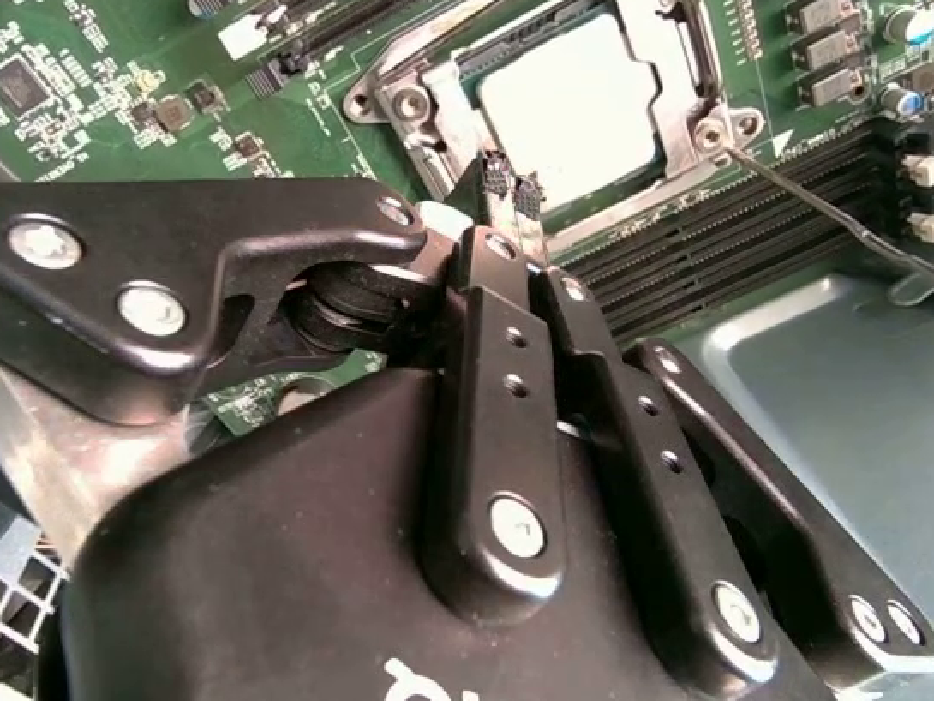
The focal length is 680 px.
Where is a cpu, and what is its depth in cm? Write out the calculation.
Location: (573, 91)
Edges: (507, 152), (650, 74)
Span in pixels = √((650 - 507)² + (152 - 74)²) = 163 px
True span ≈ 4.1 cm
Distance from the camera = focal length · true span / span in pixels = 680 · 4.1 / 163 = 17.1 cm
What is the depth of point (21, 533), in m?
0.21
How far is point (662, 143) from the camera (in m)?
0.18
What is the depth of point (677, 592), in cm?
7.5
